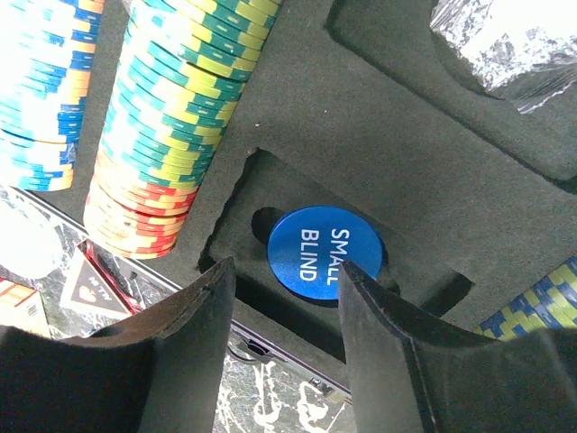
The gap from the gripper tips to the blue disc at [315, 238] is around 0.02 m.
